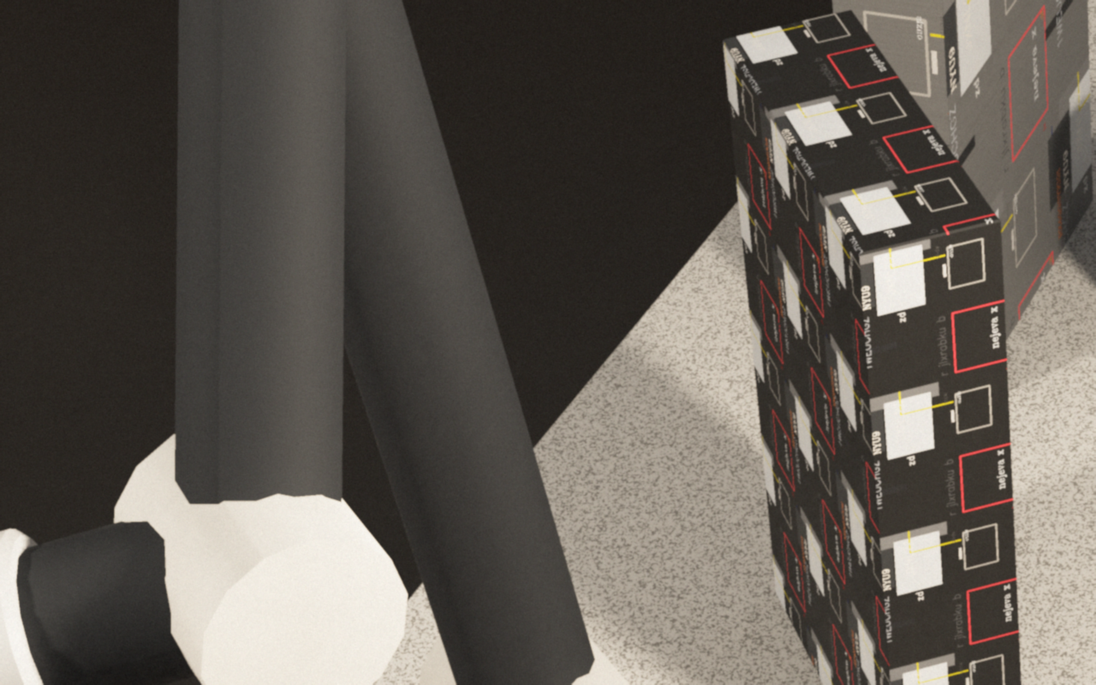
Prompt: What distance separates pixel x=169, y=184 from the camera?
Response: 3.18 m

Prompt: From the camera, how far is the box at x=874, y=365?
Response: 1.33 m

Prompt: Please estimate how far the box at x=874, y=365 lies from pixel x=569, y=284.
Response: 1.66 m

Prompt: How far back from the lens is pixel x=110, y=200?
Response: 3.17 m

